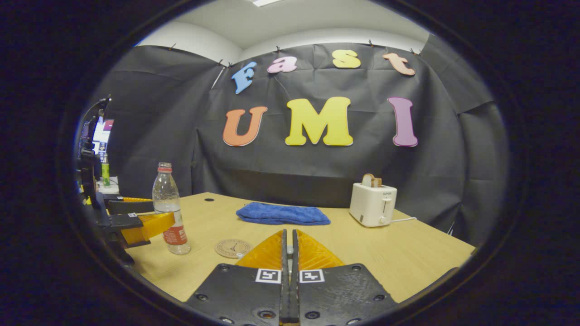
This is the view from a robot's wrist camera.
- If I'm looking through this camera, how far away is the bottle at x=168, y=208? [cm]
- 21.3 centimetres
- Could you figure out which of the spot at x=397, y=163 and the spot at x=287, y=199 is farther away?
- the spot at x=287, y=199
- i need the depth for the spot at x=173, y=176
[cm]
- 72.8 centimetres
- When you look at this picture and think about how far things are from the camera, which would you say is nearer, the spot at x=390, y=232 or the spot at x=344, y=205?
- the spot at x=390, y=232
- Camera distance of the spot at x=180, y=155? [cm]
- 74.6 centimetres
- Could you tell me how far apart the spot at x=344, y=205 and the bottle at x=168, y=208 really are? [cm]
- 73.9 centimetres
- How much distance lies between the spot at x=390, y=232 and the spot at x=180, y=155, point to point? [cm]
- 114.5 centimetres
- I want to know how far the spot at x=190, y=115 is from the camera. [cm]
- 75.7 centimetres
